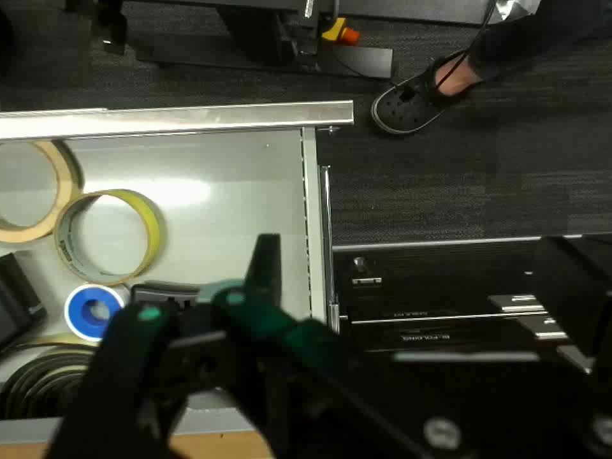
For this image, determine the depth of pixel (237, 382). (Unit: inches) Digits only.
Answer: 4.6
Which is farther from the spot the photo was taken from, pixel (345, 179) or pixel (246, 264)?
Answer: pixel (345, 179)
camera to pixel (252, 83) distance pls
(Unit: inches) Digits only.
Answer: 42.0
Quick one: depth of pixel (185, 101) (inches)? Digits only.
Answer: 42.4
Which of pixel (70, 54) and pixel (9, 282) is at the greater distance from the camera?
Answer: pixel (70, 54)
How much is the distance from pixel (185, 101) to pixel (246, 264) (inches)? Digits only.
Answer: 30.1
